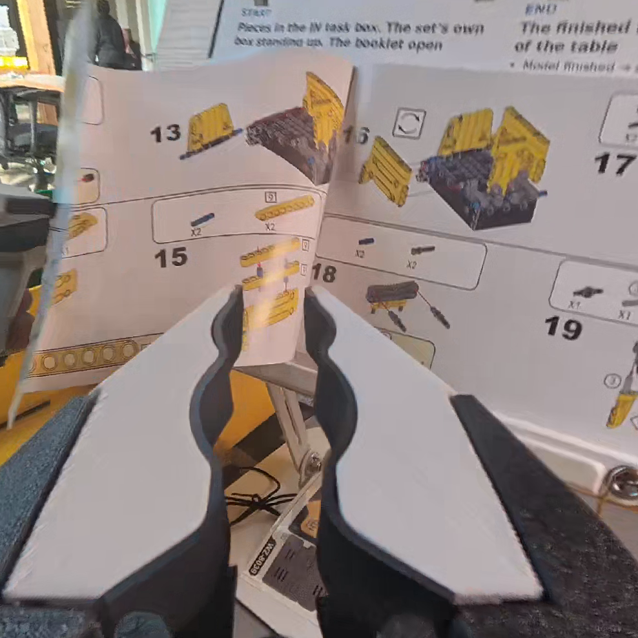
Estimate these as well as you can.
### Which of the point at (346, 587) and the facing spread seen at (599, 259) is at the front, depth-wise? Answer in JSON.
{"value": "point at (346, 587)"}

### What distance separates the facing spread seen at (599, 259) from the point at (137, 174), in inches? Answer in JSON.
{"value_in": 6.3}

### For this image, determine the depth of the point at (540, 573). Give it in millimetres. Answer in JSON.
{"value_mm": 67}

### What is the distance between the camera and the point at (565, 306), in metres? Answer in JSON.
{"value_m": 0.186}

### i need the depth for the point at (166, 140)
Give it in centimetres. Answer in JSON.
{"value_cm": 18.4}

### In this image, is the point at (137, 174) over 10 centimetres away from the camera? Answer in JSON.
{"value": true}

